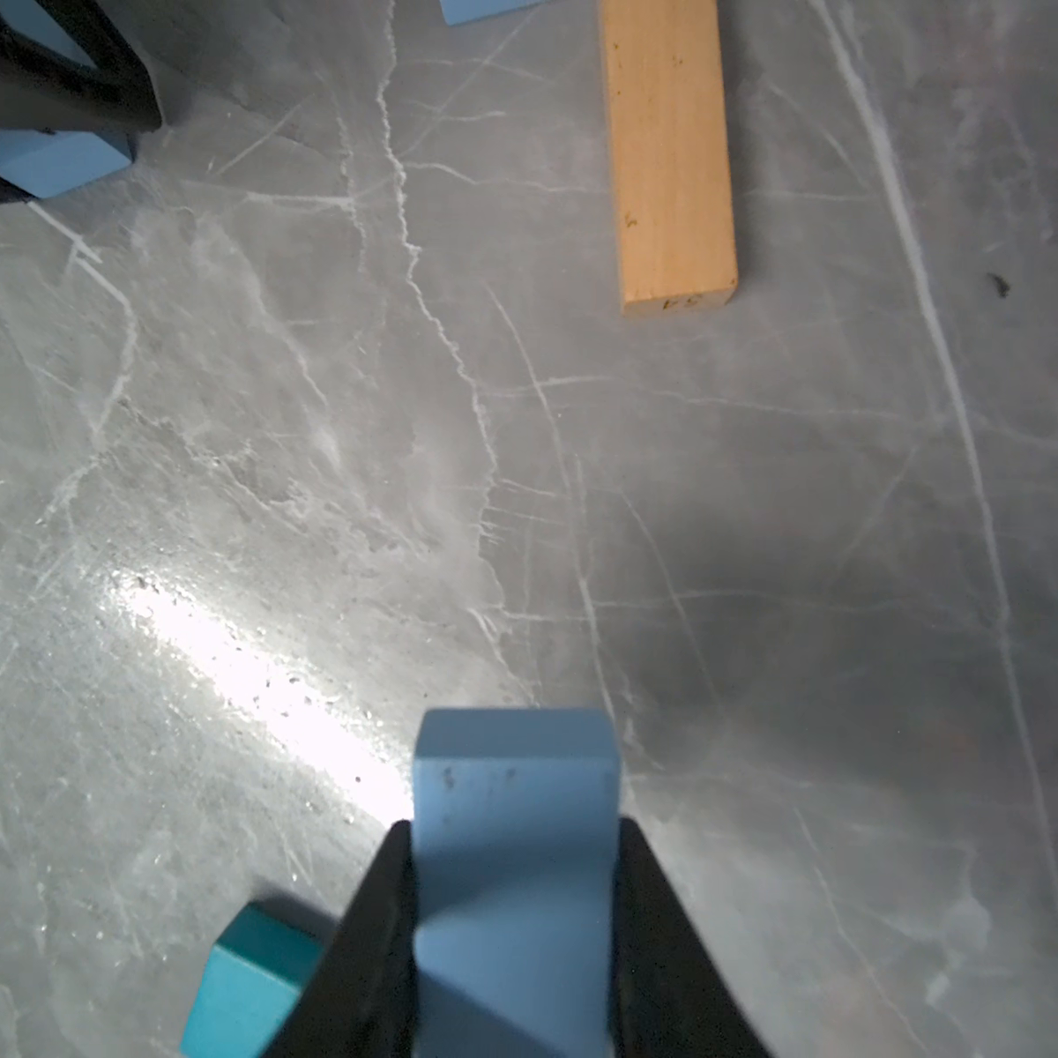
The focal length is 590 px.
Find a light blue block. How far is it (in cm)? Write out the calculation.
Position in the image: (513, 773)
Edge pixels: (417, 883), (612, 883)
Span in pixels = 612 - 417 = 195 px
Real span: about 2.6 cm
Distance from the camera = focal length * real span / span in pixels = 590 * 2.6 / 195 = 7.9 cm
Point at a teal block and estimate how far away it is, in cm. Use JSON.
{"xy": [261, 960], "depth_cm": 15.0}
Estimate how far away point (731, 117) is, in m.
0.143
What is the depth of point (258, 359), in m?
0.158
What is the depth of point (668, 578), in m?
0.147
